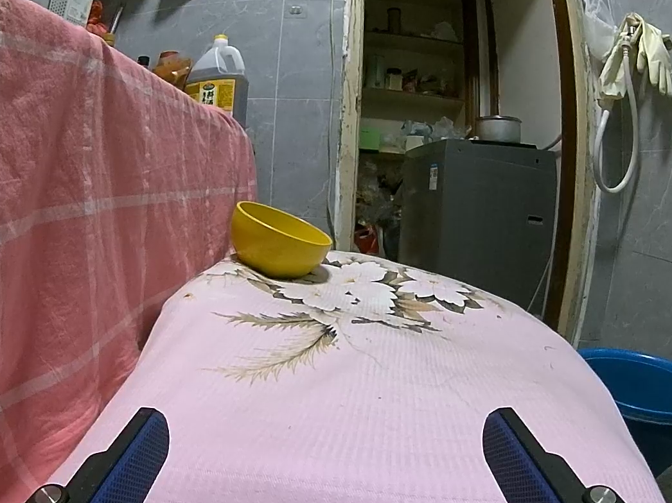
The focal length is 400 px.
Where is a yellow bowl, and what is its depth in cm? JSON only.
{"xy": [278, 244], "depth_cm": 46.3}
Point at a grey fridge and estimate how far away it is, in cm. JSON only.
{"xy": [478, 203], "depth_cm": 128.6}
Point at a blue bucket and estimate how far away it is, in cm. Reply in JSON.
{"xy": [653, 383], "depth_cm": 47.7}
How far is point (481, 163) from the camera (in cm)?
125.0
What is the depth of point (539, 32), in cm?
123.5
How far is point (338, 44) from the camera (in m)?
0.83
